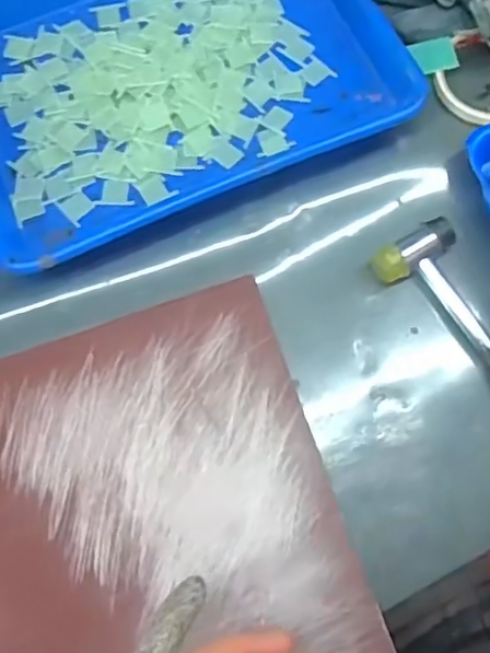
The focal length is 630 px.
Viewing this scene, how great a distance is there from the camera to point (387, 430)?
428mm

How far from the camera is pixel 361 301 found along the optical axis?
45.2 cm

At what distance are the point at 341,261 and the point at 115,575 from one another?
0.854ft

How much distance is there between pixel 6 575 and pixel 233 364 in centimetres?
19.7

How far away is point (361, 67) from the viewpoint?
1.595 feet

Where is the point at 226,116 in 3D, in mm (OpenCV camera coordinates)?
(-13, -162, 480)

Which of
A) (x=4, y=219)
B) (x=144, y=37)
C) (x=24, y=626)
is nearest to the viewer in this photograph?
(x=24, y=626)

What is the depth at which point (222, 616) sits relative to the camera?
399mm

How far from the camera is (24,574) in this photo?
1.347 feet

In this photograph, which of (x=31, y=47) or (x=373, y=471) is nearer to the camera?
(x=373, y=471)

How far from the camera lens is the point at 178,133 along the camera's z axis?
18.80 inches

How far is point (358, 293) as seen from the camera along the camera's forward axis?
1.489ft

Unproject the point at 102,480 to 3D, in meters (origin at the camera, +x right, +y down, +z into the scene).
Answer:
(-0.093, 0.100, 0.423)

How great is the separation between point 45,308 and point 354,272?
223 millimetres

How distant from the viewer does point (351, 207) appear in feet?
1.532

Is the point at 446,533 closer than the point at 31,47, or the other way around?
the point at 446,533

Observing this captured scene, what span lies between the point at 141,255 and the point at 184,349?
7.7 centimetres

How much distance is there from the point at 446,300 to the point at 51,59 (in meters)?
0.361

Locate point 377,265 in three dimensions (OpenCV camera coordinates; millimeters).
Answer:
(96, -45, 449)

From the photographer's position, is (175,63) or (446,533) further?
(175,63)

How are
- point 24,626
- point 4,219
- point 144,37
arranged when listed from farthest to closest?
point 144,37
point 4,219
point 24,626

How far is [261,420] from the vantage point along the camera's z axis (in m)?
0.432

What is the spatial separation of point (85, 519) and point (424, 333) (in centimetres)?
25.9
